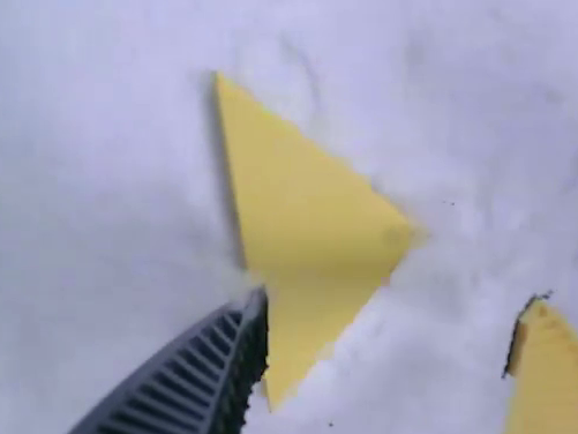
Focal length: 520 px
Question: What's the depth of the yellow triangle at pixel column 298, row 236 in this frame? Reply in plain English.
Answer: Somewhere near 14.4 centimetres.

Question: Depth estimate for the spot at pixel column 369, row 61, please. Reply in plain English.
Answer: Depth: 13.3 centimetres.

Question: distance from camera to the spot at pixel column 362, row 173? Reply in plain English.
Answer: Somewhere near 14.1 centimetres.

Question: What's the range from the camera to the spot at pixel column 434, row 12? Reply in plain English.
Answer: The camera is 12.9 centimetres from the spot at pixel column 434, row 12.

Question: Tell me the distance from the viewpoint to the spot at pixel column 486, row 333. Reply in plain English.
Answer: Its depth is about 15.0 centimetres.

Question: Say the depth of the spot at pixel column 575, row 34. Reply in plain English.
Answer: Roughly 12.9 centimetres.

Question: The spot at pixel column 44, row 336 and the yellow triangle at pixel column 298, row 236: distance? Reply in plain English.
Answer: That's roughly 7.7 centimetres.

